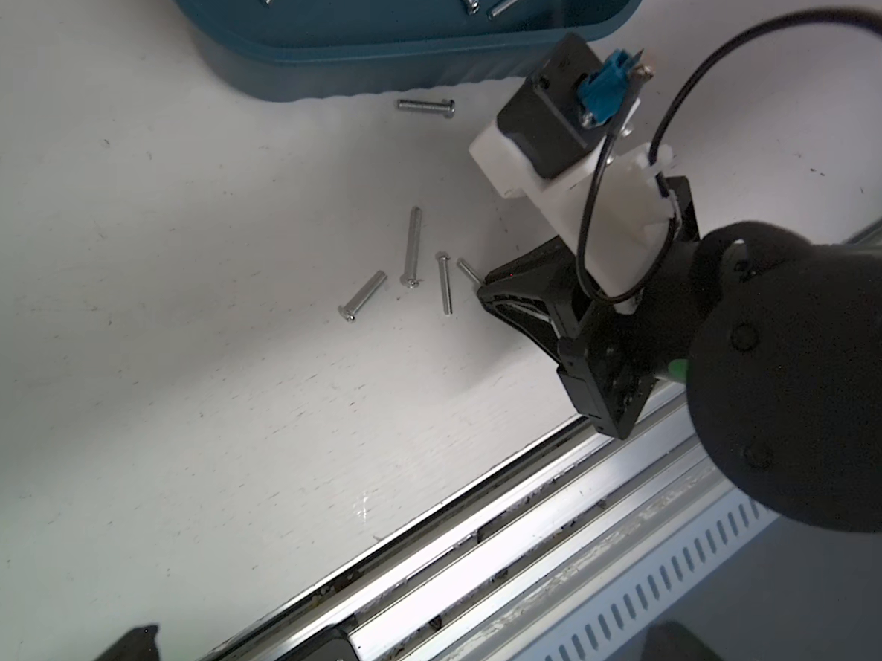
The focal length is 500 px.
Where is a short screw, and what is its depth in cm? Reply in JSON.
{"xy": [415, 105], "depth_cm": 29.1}
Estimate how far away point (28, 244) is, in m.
0.24
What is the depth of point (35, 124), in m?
0.24
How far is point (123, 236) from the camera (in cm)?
25.1
